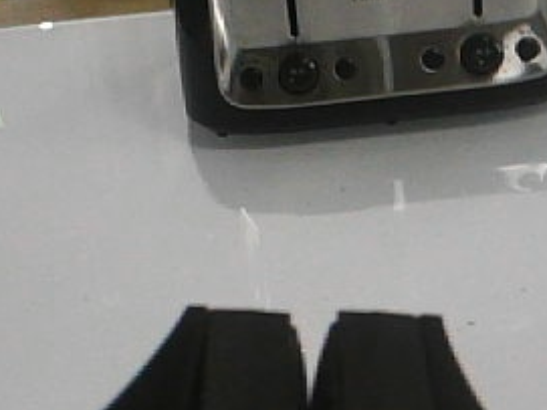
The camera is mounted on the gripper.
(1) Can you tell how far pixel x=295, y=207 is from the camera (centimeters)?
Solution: Estimated at 56.8 cm.
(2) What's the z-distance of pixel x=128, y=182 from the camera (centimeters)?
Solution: Looks like 61.7 cm.
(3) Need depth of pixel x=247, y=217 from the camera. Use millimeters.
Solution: Roughly 563 mm from the viewpoint.
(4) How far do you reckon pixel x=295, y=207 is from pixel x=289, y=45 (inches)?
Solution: Just about 4.4 in.
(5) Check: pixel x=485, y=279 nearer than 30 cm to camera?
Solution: no
